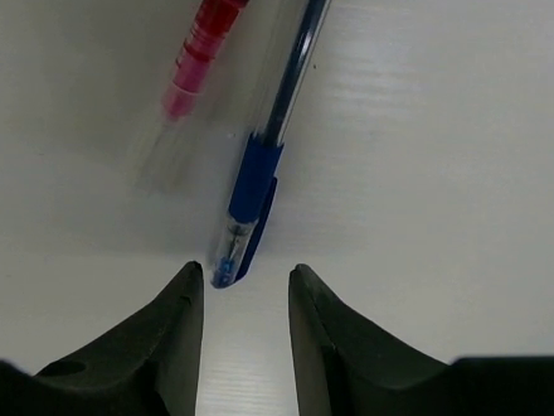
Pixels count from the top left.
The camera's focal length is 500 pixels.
Can you measure the blue pen at (277, 144) to the red pen at (222, 11) (centimetres)?
They're about 4.2 centimetres apart.

The red pen at (222, 11) closer than the blue pen at (277, 144)?
yep

Guess how far the surface at (197, 19) is from the lens. (in centimetres)
11.5 centimetres.

How far from the camera would you say the surface at (380, 148) is (centimetres)?
Looks like 14.9 centimetres.

Tell me the distance between the camera and the surface at (202, 87). (in centimetres)
The camera is 12.8 centimetres from the surface at (202, 87).

